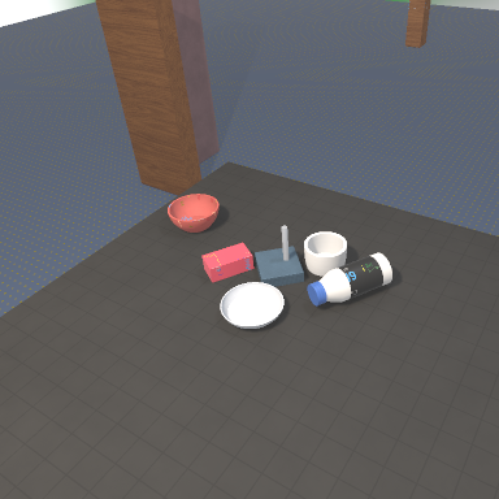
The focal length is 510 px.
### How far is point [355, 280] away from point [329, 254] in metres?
0.111

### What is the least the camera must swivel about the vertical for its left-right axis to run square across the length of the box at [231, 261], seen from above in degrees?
71

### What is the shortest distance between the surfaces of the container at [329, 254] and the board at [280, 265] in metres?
0.009

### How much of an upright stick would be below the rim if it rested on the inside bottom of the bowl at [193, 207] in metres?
0.032

